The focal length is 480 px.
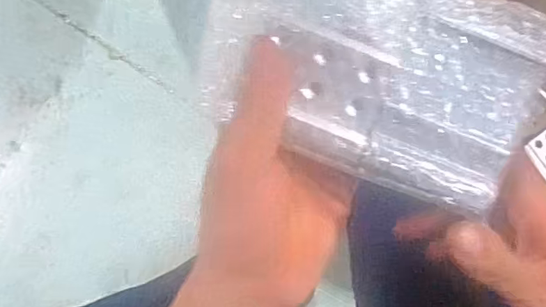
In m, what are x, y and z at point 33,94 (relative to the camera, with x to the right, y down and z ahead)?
(-0.383, -0.099, 0.871)

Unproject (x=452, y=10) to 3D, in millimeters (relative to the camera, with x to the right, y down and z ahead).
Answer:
(88, -70, 220)

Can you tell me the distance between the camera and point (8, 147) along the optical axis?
90.0 centimetres

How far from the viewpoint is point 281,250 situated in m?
0.240

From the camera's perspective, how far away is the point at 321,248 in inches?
10.25

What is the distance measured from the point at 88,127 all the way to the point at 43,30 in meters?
0.169

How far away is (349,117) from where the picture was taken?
0.242 metres

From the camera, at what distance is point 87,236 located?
2.953 ft

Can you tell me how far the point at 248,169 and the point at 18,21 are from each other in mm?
777

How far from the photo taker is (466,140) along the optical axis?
228 mm

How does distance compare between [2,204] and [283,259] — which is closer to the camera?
[283,259]

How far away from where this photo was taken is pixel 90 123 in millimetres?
853

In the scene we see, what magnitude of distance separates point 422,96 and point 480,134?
0.115 ft

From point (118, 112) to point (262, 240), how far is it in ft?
2.169

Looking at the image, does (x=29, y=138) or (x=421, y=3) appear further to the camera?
(x=29, y=138)

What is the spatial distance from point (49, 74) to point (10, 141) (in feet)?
0.451

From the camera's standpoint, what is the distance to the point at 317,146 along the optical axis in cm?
24.4

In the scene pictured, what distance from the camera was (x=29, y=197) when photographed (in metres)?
0.902

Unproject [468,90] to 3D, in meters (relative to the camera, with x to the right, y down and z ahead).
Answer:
(0.098, -0.031, 0.227)

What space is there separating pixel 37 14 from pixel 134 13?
0.167 meters

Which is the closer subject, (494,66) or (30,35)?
(494,66)
